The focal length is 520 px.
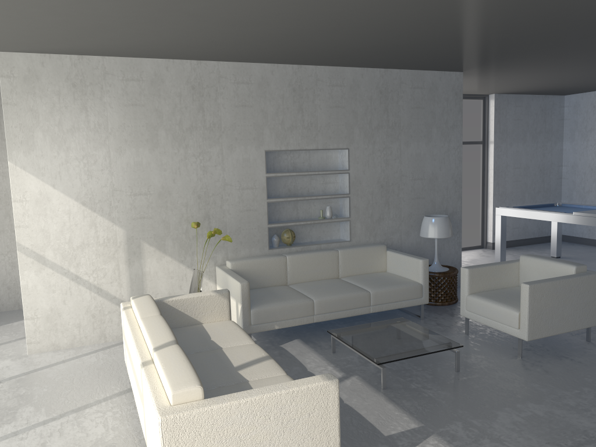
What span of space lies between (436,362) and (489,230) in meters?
5.09

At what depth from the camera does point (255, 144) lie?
500 cm

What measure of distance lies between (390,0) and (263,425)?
2.46 metres

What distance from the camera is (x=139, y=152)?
4.58 metres

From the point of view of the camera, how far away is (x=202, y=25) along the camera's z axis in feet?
11.5

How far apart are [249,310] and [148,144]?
174cm

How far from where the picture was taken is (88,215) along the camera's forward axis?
14.7 feet

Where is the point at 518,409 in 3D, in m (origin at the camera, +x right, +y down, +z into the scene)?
(1.37, 1.15, 3.19)

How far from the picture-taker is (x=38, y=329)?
441 centimetres

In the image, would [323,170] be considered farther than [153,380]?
Yes

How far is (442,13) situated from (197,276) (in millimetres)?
2784

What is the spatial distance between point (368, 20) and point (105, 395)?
314 centimetres

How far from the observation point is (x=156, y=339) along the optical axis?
2.75 m

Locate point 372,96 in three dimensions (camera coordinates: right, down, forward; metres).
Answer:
(0.78, -1.34, 5.45)

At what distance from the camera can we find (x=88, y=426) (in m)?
3.16

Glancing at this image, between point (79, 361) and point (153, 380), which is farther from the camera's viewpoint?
point (79, 361)

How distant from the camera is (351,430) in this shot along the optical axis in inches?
118

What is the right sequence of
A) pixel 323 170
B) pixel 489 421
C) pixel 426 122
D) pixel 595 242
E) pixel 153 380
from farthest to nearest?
pixel 595 242 > pixel 426 122 > pixel 323 170 > pixel 489 421 > pixel 153 380

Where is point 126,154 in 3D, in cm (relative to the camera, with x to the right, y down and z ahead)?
(-151, -61, 454)

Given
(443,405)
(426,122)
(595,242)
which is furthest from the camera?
(595,242)

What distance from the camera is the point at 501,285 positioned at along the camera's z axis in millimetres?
4616

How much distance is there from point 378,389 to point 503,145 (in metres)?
6.06

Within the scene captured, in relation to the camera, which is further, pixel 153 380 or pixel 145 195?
pixel 145 195
